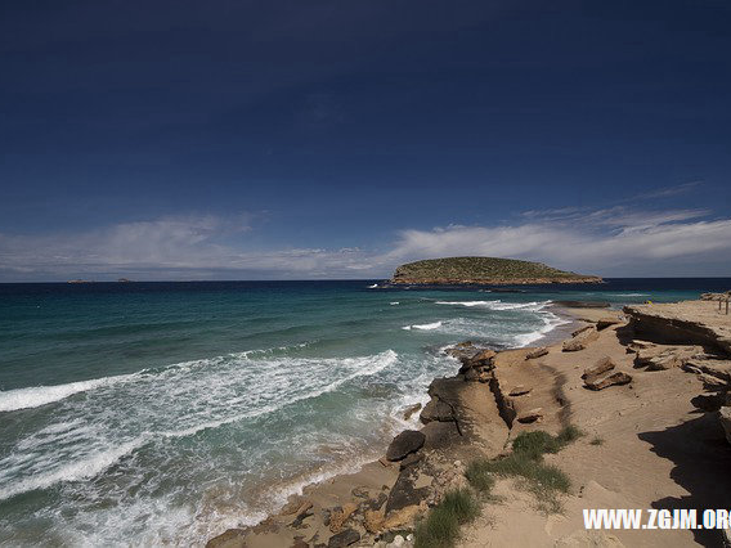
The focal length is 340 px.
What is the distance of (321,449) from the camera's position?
11.4 m

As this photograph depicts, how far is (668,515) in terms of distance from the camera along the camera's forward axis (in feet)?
20.8

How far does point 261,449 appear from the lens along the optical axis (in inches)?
443

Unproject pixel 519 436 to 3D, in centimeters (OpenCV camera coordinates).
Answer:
(448, 479, 997)

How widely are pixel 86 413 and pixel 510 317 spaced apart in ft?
131

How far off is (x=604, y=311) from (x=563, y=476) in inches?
1818

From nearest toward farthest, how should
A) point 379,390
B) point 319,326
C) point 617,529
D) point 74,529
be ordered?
point 617,529 → point 74,529 → point 379,390 → point 319,326

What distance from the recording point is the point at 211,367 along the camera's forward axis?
1922 centimetres

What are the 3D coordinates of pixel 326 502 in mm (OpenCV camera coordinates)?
(-1054, 6070, 8836)

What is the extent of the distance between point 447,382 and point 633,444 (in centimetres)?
859

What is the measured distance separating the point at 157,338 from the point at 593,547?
28741 mm

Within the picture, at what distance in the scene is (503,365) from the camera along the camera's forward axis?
18568 mm

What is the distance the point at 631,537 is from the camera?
595cm

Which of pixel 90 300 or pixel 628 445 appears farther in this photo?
pixel 90 300

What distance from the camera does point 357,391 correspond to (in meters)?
16.2

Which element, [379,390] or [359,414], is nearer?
[359,414]

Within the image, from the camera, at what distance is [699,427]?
28.8ft

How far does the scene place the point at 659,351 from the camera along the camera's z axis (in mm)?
14251

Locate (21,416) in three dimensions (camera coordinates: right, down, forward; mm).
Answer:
(-13557, 5631, 12753)

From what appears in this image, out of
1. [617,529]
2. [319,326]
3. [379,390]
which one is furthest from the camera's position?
[319,326]

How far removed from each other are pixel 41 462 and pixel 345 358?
48.3 ft

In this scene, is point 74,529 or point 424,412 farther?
point 424,412

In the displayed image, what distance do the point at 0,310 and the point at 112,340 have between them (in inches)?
1228
